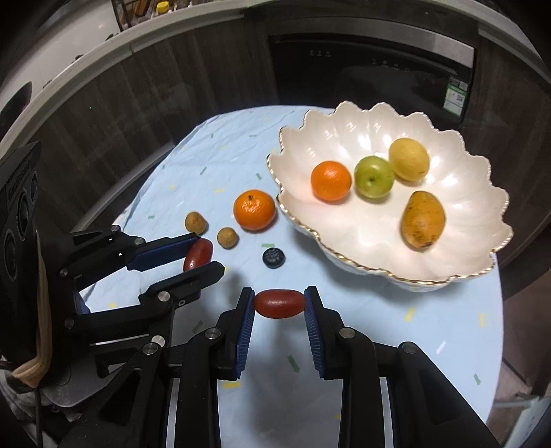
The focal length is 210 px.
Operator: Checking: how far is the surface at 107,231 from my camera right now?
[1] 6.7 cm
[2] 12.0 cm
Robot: 2
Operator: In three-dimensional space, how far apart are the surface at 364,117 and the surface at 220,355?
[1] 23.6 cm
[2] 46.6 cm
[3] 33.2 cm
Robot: 3
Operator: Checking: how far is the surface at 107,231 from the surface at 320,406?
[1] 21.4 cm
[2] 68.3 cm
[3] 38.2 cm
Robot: 1
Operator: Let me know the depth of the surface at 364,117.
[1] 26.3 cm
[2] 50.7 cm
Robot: 1
